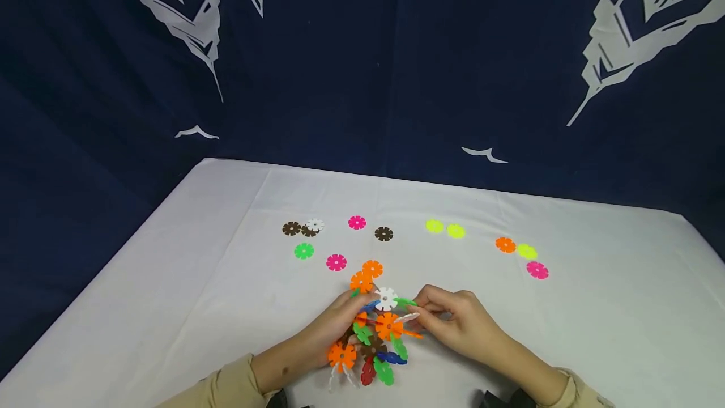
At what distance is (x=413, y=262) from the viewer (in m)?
0.445

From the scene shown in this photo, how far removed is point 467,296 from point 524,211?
31.8 centimetres

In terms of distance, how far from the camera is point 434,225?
0.499 metres

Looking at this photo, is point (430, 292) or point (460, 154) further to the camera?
point (460, 154)

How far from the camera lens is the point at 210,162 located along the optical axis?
1.974 ft

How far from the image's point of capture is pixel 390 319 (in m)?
0.314

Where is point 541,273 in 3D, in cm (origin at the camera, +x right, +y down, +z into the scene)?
(30.1, 12.3, 43.4)

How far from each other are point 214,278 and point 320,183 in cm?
27.2

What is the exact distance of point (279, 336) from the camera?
36.0cm

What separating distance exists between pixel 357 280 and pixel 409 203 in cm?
23.7

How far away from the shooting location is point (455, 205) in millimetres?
532

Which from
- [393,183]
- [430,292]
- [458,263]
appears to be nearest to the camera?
[430,292]

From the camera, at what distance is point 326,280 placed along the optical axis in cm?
42.0

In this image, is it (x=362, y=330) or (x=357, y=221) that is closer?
(x=362, y=330)

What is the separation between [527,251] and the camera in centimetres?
46.2

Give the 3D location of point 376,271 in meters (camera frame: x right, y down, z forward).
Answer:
(0.034, 0.118, 0.432)

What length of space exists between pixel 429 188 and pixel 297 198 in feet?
0.892

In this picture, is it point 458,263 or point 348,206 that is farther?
point 348,206

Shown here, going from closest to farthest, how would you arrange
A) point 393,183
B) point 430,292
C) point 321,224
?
1. point 430,292
2. point 321,224
3. point 393,183

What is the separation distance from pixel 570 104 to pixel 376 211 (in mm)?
352

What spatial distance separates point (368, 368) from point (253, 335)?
0.162m

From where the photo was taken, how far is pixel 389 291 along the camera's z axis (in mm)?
339

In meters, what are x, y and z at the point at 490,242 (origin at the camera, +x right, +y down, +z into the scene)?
(0.237, 0.074, 0.474)
